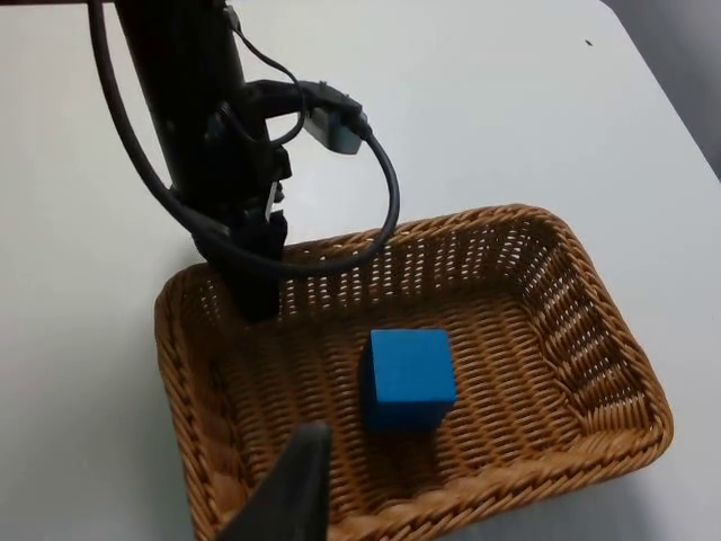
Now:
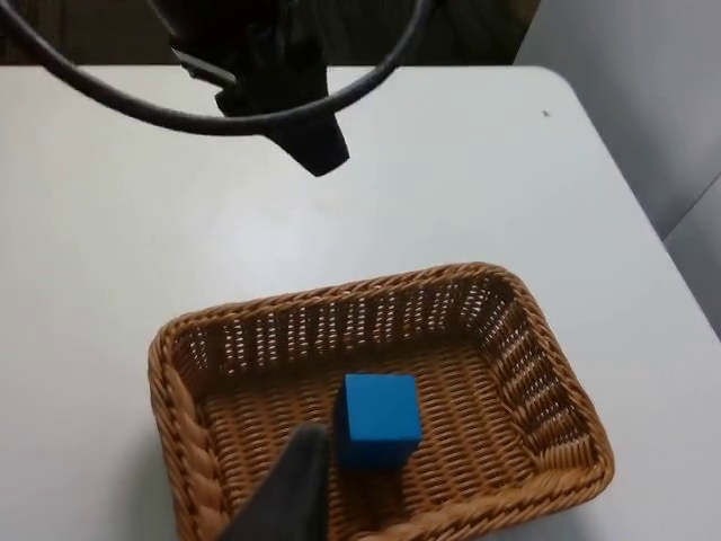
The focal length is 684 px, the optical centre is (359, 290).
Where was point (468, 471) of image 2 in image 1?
[507, 433]
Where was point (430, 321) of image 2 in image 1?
[464, 270]
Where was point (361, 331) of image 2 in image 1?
[388, 282]
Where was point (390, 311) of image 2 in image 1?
[419, 260]
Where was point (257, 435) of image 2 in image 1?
[277, 397]
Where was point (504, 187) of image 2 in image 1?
[544, 122]
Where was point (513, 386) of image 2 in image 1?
[557, 340]
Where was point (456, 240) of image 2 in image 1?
[492, 182]
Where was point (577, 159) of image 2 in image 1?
[625, 90]
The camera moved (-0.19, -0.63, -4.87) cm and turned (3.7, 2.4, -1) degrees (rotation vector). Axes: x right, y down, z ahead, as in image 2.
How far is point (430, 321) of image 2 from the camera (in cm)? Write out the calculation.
Same point in image 1: (464, 270)
Lens distortion: small
Corrected for the turn = (464, 270) rotated by (-3.7, -2.4, 1) degrees = (435, 316)
Parallax in x = 435 - 430 = 5 px, too small to triangulate
Depth ≈ 57.7 cm
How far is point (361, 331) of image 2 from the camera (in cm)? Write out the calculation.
Same point in image 1: (388, 282)
Lens distortion: small
Corrected for the turn = (388, 282) rotated by (-3.7, -2.4, 1) degrees = (359, 326)
Parallax in y = 326 - 331 = -5 px, too small to triangulate
Depth ≈ 54.8 cm
